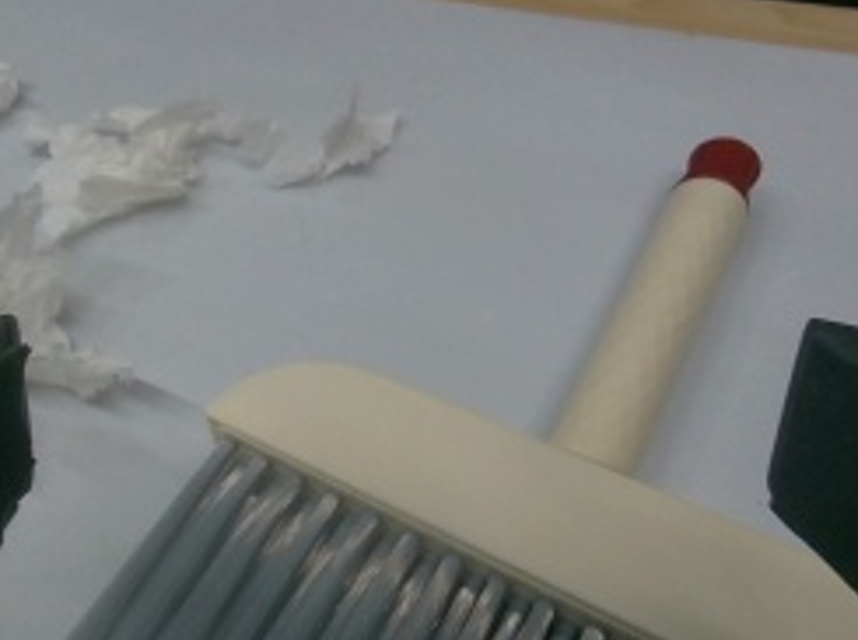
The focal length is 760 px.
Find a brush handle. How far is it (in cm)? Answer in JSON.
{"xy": [604, 431], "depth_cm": 18.9}
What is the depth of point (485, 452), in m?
0.164
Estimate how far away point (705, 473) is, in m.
0.179
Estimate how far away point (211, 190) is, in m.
0.281
